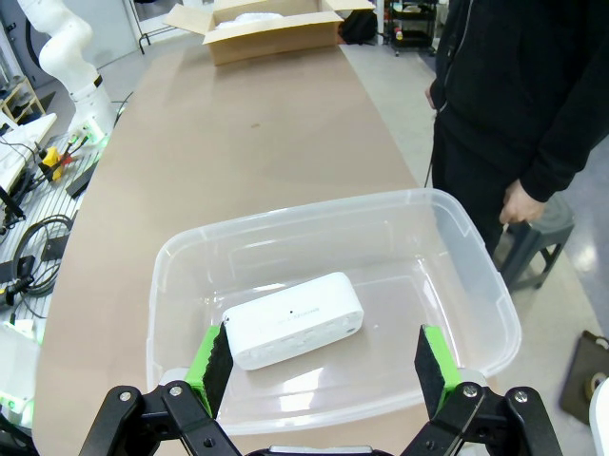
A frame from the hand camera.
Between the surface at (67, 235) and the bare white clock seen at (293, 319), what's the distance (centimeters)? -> 70.2
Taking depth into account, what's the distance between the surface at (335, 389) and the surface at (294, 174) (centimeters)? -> 33.8
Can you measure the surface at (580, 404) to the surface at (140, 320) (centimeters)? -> 155.2
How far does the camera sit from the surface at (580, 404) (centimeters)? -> 94.5
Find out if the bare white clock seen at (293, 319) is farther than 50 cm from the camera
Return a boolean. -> False
